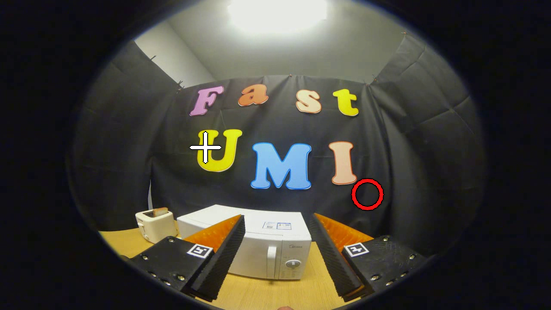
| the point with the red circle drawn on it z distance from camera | 69 centimetres |
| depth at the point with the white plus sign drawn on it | 81 centimetres |
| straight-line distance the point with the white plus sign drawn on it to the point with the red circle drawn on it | 105 centimetres |
